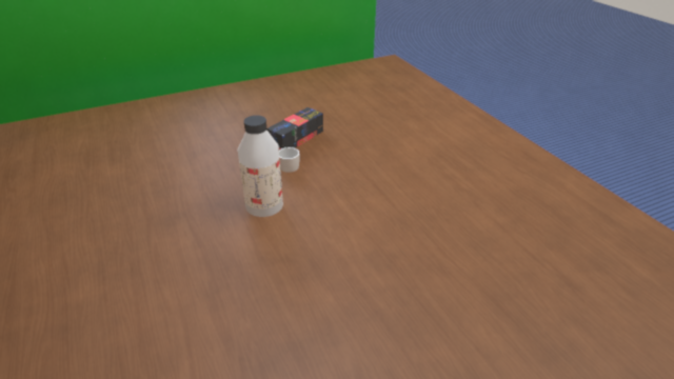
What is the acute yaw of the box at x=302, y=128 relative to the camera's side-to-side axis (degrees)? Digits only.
51

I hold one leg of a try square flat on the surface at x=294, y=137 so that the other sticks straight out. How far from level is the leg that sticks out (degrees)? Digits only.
0

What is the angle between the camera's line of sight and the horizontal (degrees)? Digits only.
36

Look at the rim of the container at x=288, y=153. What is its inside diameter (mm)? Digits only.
33

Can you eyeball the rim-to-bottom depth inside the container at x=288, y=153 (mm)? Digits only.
21

